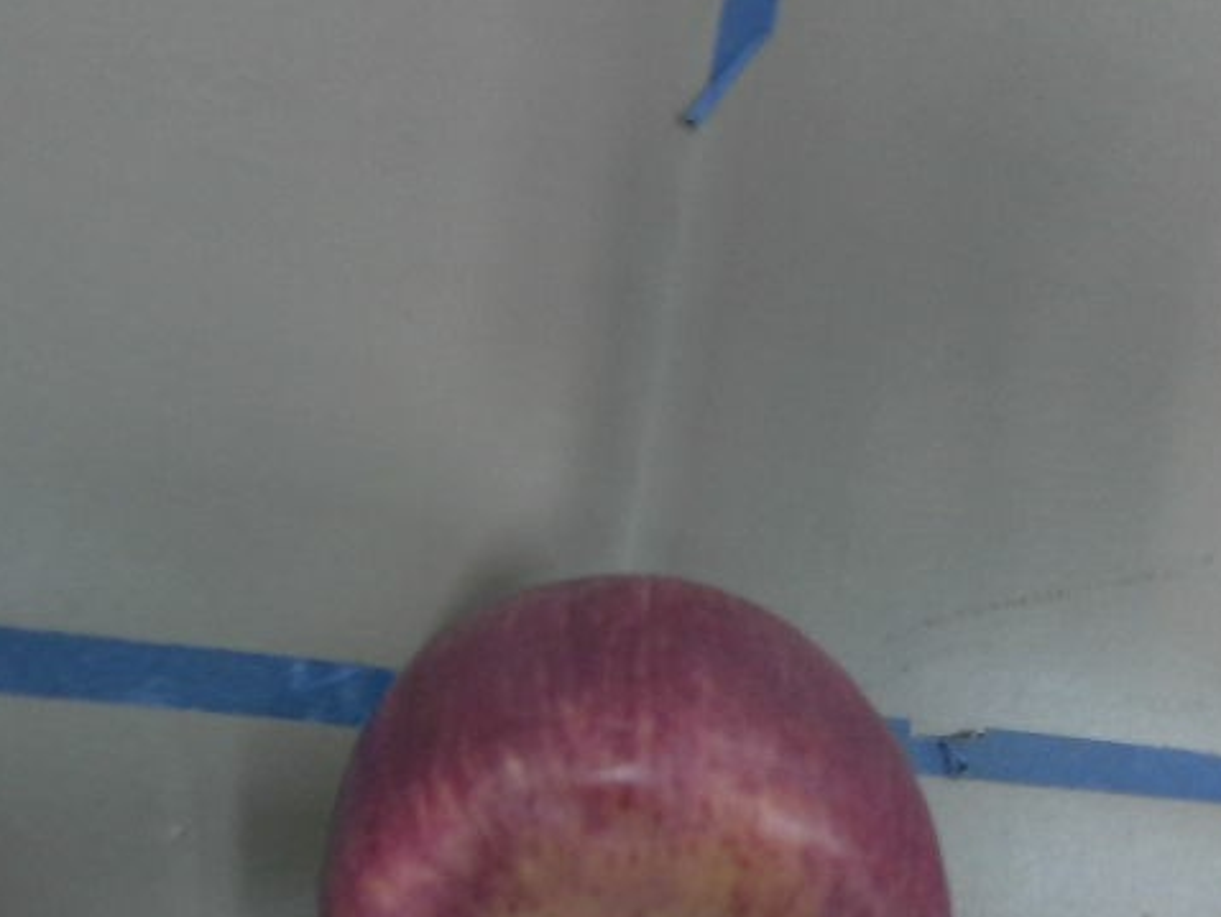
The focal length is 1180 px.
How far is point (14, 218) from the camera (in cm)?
17.0
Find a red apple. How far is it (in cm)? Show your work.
Position in the image: (634, 900)
Edges: (328, 869), (941, 869)
Span in the image = 941 - 328 = 613 px
Real span ≈ 7.5 cm
Distance = focal length · real span / span in the image = 1180 · 7.5 / 613 = 14.4 cm
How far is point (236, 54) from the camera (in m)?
0.175
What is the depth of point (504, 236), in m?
0.188
